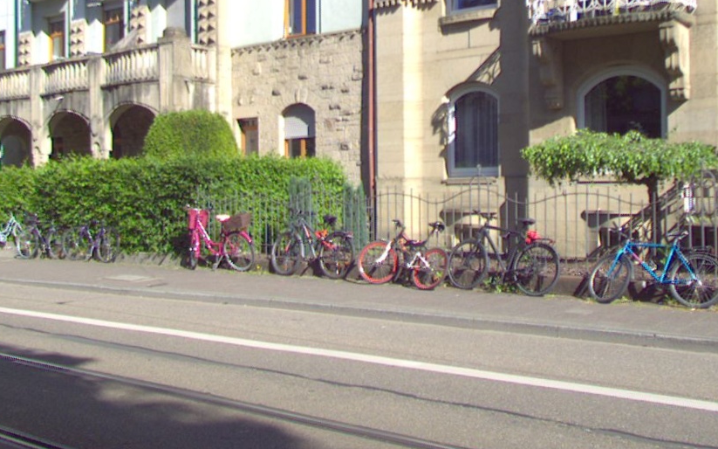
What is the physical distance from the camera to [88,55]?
82.6 feet

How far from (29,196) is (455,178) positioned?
37.0 ft

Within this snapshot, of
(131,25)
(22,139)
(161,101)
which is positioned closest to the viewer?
(161,101)

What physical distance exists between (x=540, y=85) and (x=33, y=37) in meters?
18.9

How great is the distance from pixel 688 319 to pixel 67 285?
964 centimetres

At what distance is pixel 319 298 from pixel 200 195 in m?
5.10

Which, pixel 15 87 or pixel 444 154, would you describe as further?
pixel 15 87

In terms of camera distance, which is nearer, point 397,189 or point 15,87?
point 397,189

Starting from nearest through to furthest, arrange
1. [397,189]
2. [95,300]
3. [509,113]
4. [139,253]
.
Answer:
[95,300] → [139,253] → [509,113] → [397,189]

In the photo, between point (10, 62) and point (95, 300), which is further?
point (10, 62)

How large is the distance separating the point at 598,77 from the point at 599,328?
931cm

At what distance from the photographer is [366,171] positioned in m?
21.1

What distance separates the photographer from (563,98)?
1752cm

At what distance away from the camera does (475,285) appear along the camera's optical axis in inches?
481

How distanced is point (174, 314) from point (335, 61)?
1187cm

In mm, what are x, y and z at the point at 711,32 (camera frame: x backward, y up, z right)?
(-15898, 3385, 6376)

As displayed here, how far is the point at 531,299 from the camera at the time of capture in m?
11.6

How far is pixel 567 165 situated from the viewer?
14707 mm

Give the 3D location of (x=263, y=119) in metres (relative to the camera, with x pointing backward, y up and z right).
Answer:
(-23.11, 2.75, -2.56)

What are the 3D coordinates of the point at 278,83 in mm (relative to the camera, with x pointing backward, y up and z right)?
(-22780, 3622, -2128)

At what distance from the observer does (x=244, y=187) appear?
17103 millimetres

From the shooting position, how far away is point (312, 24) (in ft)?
80.5

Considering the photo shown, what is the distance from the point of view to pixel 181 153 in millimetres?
17720
